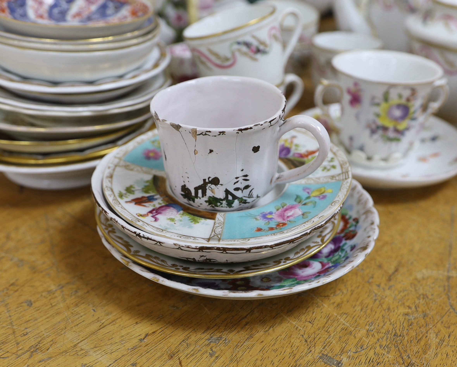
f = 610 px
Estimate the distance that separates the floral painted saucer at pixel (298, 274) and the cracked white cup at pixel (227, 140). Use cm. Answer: 7.8 cm
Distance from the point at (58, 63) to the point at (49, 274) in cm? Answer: 12.7 cm
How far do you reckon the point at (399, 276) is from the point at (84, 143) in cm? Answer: 20.6 cm
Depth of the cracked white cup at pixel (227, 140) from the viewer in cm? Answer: 29.4 cm
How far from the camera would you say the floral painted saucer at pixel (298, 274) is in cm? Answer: 31.3 cm
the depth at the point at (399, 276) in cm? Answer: 33.8 cm
